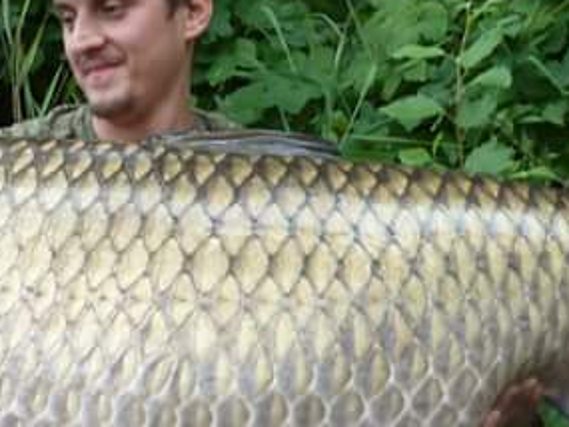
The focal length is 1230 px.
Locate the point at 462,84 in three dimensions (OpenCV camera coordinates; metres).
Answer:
(0.33, -0.24, 2.40)

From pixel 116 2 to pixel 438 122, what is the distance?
2.98ft

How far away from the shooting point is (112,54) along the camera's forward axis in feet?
5.60

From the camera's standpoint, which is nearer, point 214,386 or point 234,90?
point 214,386

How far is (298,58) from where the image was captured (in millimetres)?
2783

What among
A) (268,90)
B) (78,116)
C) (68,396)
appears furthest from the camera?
(268,90)

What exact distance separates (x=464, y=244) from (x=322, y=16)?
6.47 ft

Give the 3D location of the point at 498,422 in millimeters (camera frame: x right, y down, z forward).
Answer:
(235, 231, 1378)

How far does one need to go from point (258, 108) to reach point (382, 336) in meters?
1.41

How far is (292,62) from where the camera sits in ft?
8.95

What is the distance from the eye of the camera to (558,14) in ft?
8.24

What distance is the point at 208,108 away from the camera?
2754 mm

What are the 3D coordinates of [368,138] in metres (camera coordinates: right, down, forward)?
(0.16, -0.14, 2.44)

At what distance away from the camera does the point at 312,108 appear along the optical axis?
107 inches

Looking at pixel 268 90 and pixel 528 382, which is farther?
pixel 268 90

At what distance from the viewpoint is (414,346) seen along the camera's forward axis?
123 cm

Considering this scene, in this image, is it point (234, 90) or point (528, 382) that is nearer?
point (528, 382)

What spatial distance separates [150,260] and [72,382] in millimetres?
139

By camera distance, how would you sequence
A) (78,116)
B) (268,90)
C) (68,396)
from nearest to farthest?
(68,396) < (78,116) < (268,90)

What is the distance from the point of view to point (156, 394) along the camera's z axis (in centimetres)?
116

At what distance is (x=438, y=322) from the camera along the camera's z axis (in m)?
1.24

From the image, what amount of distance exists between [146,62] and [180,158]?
0.50m

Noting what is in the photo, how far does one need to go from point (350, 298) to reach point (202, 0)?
30.0 inches
